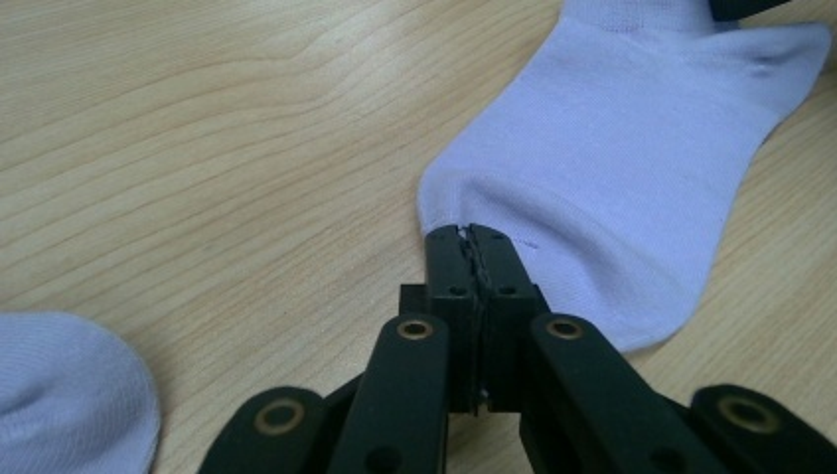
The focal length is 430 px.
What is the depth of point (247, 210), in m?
0.12
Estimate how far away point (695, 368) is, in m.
0.11
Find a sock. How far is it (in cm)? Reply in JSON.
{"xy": [597, 164], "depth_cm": 12.6}
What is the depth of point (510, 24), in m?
0.18
